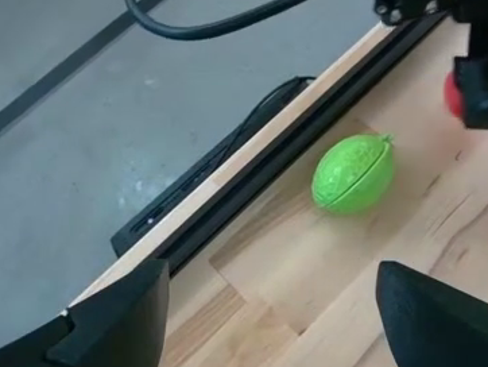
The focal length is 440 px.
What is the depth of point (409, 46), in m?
0.374
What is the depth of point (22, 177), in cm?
138.7
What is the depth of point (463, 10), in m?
0.242
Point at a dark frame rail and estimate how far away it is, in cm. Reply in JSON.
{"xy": [260, 174], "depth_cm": 34.0}
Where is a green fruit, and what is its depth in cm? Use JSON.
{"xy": [353, 174], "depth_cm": 30.0}
